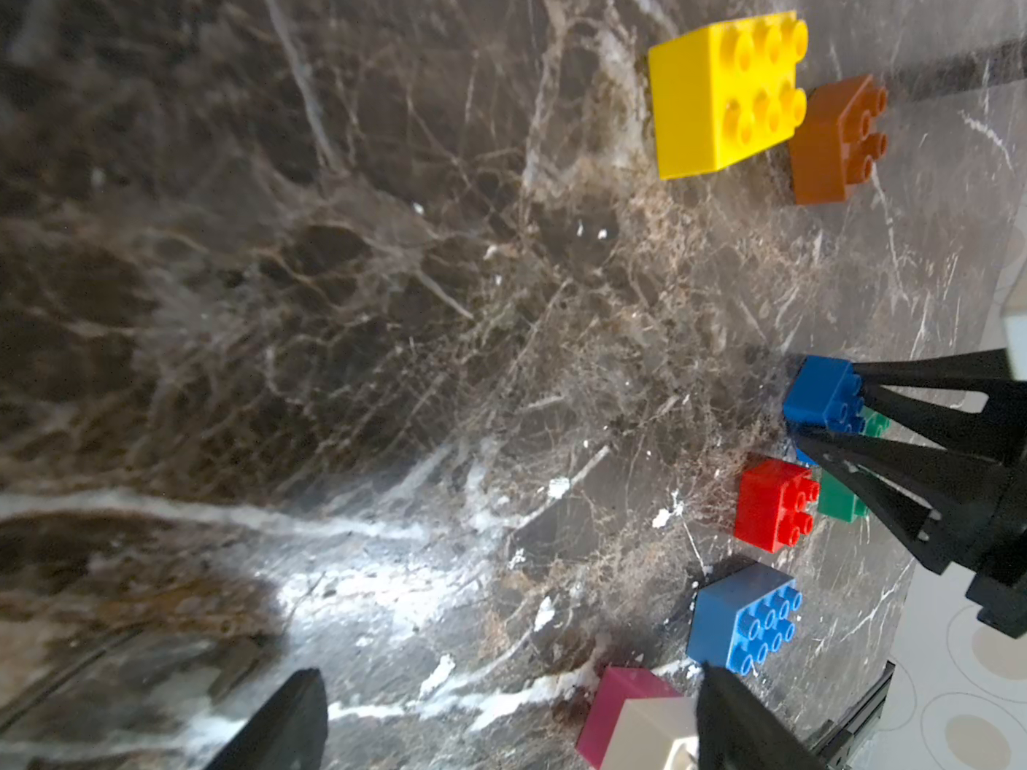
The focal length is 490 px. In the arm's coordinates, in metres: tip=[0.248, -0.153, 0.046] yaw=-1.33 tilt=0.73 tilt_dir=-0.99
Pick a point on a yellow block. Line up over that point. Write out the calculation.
Yellow block: pixel (727, 96)
Where the gripper would land: (413, 606)
Error right in the picture: about 0.090 m
Error up in the picture: about 0.119 m
Picture right, in the arm's axes = (cos(yaw), sin(yaw)) = (cos(-1.33), sin(-1.33)) = (0.238, -0.971)
Picture up, in the arm's axes = (-sin(yaw), cos(yaw)) = (0.971, 0.238)
Move = error right * picture right + error up * picture up = 0.090 * (0.238, -0.971) + 0.119 * (0.971, 0.238) = (0.137, -0.059) m
New position = tip + move = (0.248, -0.153) + (0.137, -0.059) = (0.385, -0.212) m
Distance to move = sqrt(0.137^2 + (-0.059)^2) = 0.149 m
Already lined up (within 0.02 m)? 0.149 >= 0.02, so no
